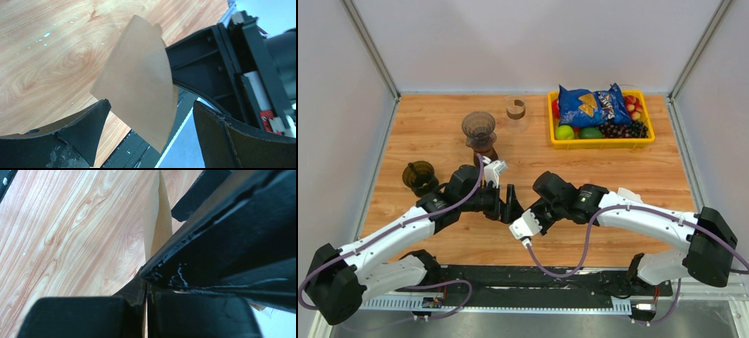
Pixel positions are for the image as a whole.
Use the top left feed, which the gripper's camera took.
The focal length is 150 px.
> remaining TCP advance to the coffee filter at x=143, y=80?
2.0 centimeters.
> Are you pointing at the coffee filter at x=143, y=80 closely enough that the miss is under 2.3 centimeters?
Yes.
